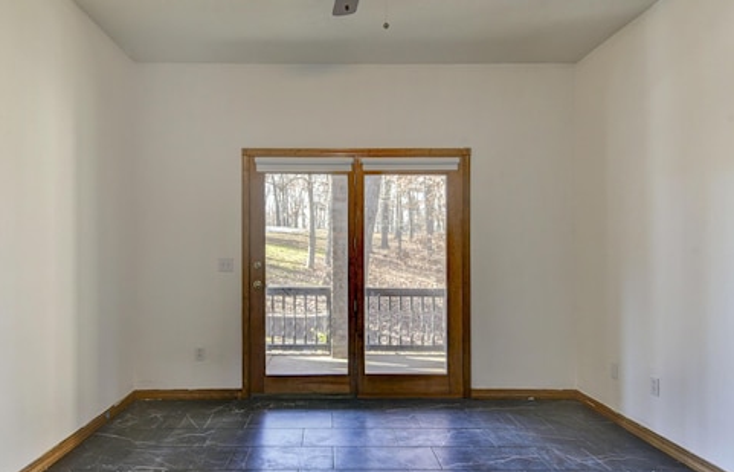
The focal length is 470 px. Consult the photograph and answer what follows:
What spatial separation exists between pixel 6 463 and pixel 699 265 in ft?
12.6

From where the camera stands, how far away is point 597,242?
3.80 metres

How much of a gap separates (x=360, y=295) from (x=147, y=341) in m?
1.82

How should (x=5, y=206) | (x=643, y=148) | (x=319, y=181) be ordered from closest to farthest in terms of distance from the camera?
(x=5, y=206), (x=643, y=148), (x=319, y=181)

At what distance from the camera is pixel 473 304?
13.2 feet

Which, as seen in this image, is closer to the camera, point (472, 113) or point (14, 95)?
point (14, 95)

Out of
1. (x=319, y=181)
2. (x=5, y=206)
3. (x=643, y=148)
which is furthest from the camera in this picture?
(x=319, y=181)

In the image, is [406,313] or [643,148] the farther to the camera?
[406,313]

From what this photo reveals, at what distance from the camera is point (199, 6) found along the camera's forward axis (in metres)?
2.96

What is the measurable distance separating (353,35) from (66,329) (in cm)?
275

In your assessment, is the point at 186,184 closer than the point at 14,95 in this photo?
No

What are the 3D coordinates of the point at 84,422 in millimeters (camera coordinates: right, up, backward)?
(-1851, -1219, -2914)

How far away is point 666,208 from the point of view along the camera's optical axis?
307 cm

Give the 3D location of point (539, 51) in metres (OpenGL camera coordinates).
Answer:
(1.33, 1.44, -3.86)

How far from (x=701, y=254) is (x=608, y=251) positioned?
875 millimetres

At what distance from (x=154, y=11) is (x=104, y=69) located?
0.67 metres

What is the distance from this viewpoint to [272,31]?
3331 millimetres

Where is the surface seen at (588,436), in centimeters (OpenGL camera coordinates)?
(147, -134, -322)

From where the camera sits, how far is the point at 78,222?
2935 mm

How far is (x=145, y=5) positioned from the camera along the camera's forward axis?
2.94 meters

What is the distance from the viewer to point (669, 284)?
3021 mm

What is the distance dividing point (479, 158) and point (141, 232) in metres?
2.91

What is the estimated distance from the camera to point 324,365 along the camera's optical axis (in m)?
3.94
